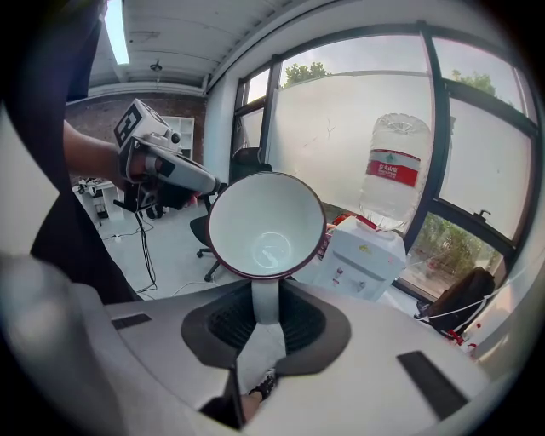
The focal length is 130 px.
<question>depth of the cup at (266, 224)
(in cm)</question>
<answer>About 10.7cm.</answer>
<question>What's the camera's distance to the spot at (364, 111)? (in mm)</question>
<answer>About 736mm.</answer>
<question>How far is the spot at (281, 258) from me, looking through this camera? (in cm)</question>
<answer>About 9.4cm.</answer>
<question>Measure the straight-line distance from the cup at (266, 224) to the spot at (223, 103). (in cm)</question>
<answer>About 269.2cm.</answer>
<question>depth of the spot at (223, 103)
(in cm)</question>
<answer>About 173.1cm.</answer>
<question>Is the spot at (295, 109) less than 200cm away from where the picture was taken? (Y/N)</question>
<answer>Y.</answer>
